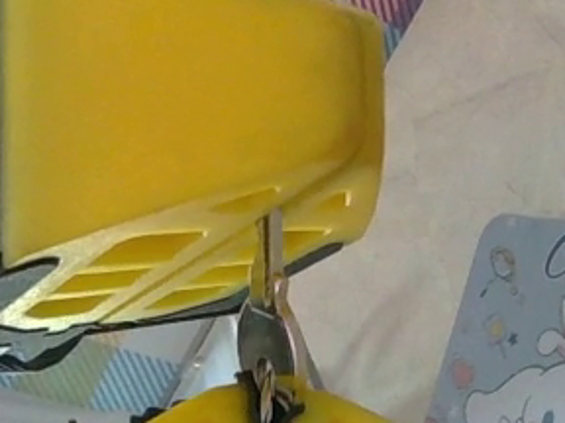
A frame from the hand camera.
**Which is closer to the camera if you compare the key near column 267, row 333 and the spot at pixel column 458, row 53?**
key near column 267, row 333

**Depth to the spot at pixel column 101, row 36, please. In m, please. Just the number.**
0.073

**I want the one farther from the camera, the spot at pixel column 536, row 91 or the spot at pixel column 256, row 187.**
spot at pixel column 536, row 91

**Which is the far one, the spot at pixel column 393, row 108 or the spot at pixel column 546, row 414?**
spot at pixel column 393, row 108

